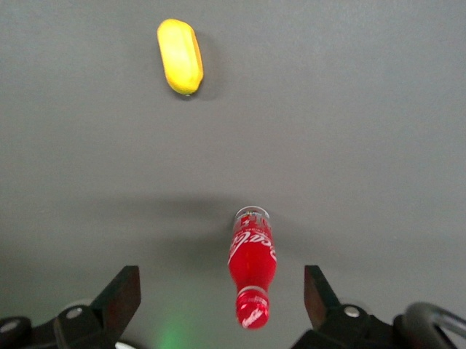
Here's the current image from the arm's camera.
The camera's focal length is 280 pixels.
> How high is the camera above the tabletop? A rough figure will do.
The camera is at 37 centimetres.
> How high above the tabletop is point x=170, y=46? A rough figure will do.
It's 4 centimetres up.
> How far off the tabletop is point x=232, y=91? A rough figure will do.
Its height is 0 centimetres.
